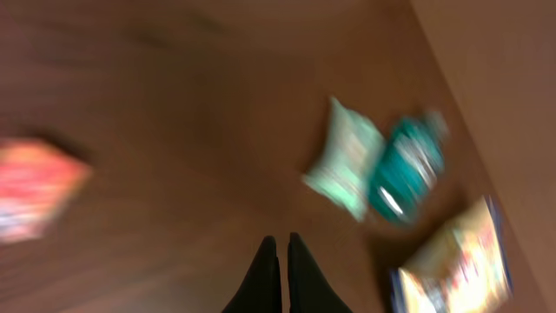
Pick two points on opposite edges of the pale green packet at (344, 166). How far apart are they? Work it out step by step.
True span ≈ 12.3 cm
Opposite edges: (332, 201), (362, 115)
Apparent span = √((362 - 332)² + (201 - 115)²) = 91 px
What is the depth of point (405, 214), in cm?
36.5
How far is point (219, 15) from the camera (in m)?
0.361
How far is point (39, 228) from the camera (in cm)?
25.0
